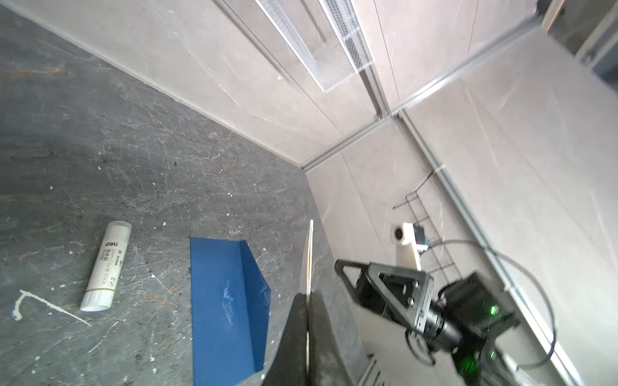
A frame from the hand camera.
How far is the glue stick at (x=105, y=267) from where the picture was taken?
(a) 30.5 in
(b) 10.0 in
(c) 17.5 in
(b)
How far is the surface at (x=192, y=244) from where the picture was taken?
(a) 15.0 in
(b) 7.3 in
(a)
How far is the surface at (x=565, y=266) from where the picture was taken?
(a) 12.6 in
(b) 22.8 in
(b)
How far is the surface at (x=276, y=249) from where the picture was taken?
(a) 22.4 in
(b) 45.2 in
(a)
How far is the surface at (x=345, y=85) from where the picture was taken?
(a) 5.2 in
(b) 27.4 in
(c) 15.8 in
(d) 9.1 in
(b)
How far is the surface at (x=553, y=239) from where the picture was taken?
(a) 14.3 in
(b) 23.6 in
(b)
